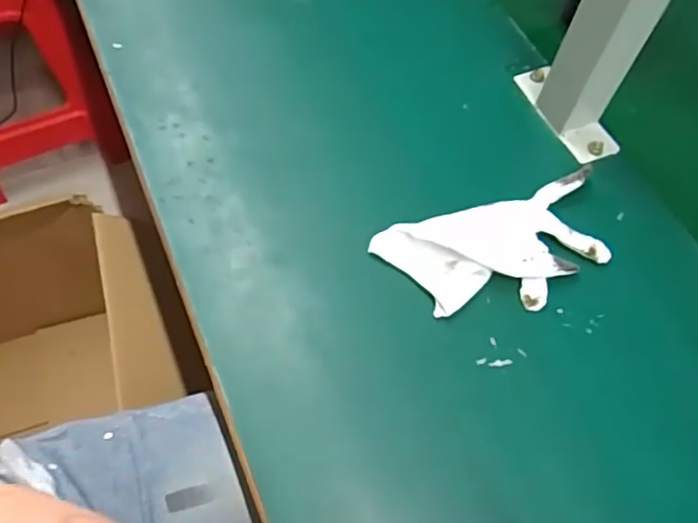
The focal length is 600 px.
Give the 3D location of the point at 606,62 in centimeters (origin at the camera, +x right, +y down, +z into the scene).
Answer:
(18.0, -14.0, 41.2)

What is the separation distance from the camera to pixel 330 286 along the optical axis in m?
0.40

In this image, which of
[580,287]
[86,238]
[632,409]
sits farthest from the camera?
[86,238]

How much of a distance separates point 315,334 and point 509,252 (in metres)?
0.14

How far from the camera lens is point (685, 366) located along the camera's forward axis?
380mm

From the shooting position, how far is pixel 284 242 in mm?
418

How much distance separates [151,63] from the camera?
1.632ft

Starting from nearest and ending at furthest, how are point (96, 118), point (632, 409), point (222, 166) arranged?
point (632, 409), point (222, 166), point (96, 118)

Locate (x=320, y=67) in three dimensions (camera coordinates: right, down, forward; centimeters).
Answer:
(-2.4, -16.2, 49.8)

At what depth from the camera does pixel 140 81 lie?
1.592 feet

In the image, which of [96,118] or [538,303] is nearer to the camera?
[538,303]

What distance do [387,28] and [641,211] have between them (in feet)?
0.85

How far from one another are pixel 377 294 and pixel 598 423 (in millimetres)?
158

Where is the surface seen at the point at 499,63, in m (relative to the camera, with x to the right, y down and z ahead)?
(0.128, -0.168, 0.502)

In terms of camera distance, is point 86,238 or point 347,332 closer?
point 347,332

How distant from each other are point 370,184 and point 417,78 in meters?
0.12

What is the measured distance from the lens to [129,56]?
0.50 m

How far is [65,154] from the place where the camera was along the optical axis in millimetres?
1289

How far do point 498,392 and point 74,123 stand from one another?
112.3cm

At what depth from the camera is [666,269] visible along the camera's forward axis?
1.372ft

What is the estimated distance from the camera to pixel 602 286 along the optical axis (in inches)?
16.06

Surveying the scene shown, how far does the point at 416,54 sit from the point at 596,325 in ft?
0.88

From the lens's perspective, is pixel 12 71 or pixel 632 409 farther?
pixel 12 71
